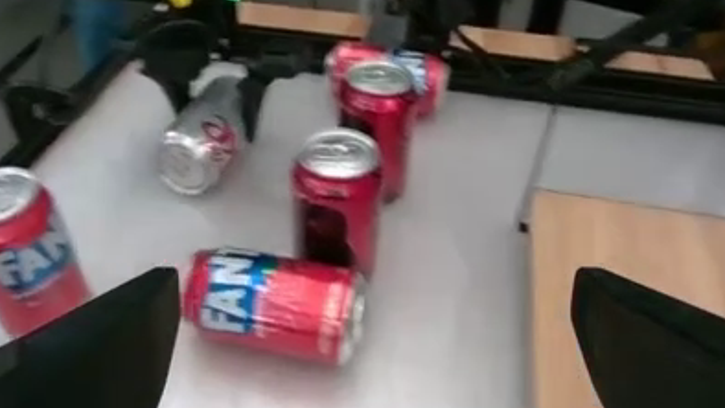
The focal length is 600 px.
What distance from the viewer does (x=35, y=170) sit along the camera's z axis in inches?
21.81

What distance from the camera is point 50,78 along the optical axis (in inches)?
85.10

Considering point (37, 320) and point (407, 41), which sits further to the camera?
point (407, 41)

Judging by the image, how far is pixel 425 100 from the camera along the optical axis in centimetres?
62.2

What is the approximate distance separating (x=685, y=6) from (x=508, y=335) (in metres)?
0.381

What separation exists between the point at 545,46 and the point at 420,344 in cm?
48.7

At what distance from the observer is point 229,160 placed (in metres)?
0.535

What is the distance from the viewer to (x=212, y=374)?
1.350 ft

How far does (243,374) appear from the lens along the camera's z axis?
0.414 meters

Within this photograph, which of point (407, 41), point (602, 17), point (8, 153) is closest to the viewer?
point (8, 153)

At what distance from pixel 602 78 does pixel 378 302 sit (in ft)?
1.404

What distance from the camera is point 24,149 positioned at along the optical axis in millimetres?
557

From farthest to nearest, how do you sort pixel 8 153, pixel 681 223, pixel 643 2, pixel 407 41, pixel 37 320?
1. pixel 643 2
2. pixel 407 41
3. pixel 8 153
4. pixel 681 223
5. pixel 37 320

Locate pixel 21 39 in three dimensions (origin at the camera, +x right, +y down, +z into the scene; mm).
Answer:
(-1432, -690, 2360)

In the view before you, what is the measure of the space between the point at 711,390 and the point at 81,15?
1822 millimetres

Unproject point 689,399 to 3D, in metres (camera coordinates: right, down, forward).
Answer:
(0.042, 0.025, 0.081)

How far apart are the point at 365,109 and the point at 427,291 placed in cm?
15.2

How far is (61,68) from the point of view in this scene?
7.253ft

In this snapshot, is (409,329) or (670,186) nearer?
(409,329)

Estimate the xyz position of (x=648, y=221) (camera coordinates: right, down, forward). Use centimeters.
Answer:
(22.4, 1.3, 48.6)

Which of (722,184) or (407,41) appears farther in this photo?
(407,41)

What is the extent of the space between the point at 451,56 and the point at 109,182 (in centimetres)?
41.5

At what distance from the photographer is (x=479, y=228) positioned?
534 millimetres
